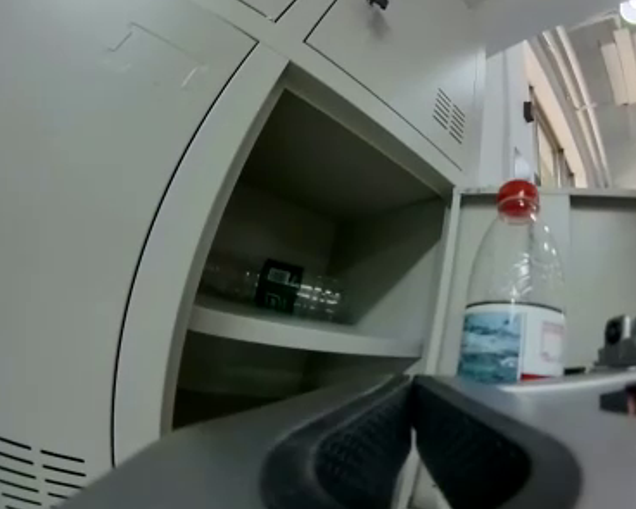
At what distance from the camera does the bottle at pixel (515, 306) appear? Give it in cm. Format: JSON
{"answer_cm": 11.0}
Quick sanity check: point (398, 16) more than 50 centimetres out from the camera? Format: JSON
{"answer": false}
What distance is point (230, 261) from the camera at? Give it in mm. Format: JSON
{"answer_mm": 539}
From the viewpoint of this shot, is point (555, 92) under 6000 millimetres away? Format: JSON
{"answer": true}
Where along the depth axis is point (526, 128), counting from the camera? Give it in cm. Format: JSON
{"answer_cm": 154.6}
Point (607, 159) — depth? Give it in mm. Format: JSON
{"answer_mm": 3165}
